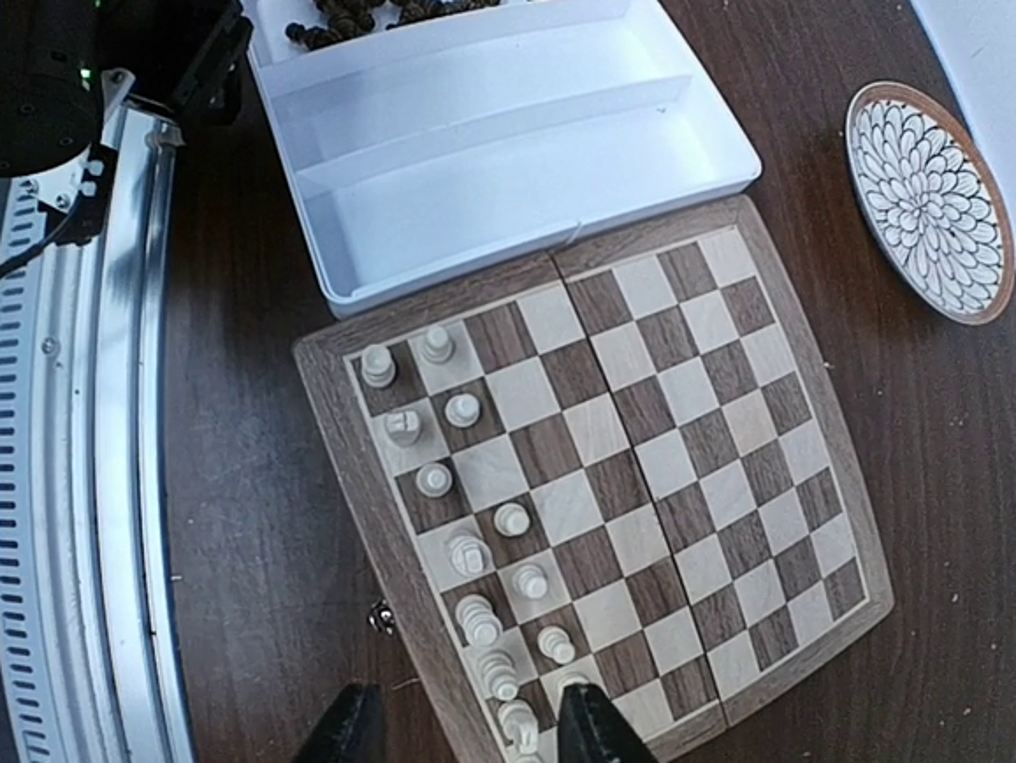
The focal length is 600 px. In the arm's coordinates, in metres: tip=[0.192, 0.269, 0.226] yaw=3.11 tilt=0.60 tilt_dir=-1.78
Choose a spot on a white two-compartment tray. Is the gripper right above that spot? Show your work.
White two-compartment tray: at (456, 145)
Spot straight below the gripper: (425, 579)
Gap right in the image ~ 0.018 m
Gap up in the image ~ 0.240 m
Image right, in the arm's axes = (cos(yaw), sin(yaw)) = (cos(3.11), sin(3.11)) = (-1.000, 0.032)
Image up, in the arm's axes = (-sin(yaw), cos(yaw)) = (-0.032, -1.000)
Move = gap right * image right + gap up * image up = 0.018 * (-1.000, 0.032) + 0.240 * (-0.032, -1.000) = (-0.026, -0.239) m
Target = tip + move = (0.192, 0.269) + (-0.026, -0.239) = (0.166, 0.030) m
Distance to move = sqrt((-0.026)**2 + (-0.239)**2) = 0.240 m
Lined up (within 0.02 m)? 0.240 >= 0.02, so no
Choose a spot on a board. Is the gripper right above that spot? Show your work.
Board: at (661, 428)
Spot straight below the gripper: (425, 579)
Gap right in the image ~ 0.124 m
Gap up in the image ~ 0.073 m
Image right, in the arm's axes = (cos(yaw), sin(yaw)) = (cos(3.11), sin(3.11)) = (-1.000, 0.032)
Image up, in the arm's axes = (-sin(yaw), cos(yaw)) = (-0.032, -1.000)
Move = gap right * image right + gap up * image up = 0.124 * (-1.000, 0.032) + 0.073 * (-0.032, -1.000) = (-0.126, -0.069) m
Target = tip + move = (0.192, 0.269) + (-0.126, -0.069) = (0.066, 0.200) m
Distance to move = sqrt((-0.126)**2 + (-0.069)**2) = 0.144 m
Lined up (within 0.02 m)? 0.144 >= 0.02, so no
